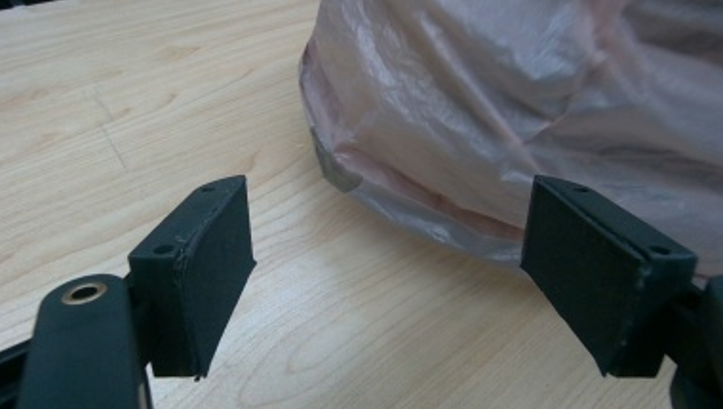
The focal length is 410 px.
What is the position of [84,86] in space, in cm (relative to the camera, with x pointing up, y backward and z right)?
(8.7, -29.9, -20.5)

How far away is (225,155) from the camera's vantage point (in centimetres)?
25.3

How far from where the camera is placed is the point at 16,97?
0.938 feet

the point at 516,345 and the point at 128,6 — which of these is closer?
the point at 516,345

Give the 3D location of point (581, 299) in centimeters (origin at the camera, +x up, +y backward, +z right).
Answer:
(-2.0, -8.5, 4.5)

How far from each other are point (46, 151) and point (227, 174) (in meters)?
0.12

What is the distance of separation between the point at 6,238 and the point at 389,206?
0.19 metres

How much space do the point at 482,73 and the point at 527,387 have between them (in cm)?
12.6

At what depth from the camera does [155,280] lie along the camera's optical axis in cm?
6.9

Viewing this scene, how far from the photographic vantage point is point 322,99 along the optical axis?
20.6 cm

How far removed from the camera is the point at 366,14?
6.91 inches

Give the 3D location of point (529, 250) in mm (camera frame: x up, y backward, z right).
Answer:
(-12, -105, 42)

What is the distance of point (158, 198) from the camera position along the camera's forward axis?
226 mm

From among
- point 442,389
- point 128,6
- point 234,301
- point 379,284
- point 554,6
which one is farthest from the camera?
point 128,6

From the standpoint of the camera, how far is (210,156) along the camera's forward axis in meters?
0.25

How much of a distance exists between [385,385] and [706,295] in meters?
0.12

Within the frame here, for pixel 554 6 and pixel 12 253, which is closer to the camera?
pixel 554 6

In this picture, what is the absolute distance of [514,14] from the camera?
0.15m

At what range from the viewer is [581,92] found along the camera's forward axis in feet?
0.48

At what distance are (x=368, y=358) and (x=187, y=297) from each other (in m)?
0.12

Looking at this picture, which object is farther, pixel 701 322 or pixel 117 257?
pixel 117 257

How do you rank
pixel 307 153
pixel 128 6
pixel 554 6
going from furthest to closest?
1. pixel 128 6
2. pixel 307 153
3. pixel 554 6

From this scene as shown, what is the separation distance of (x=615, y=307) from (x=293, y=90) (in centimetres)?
27.3
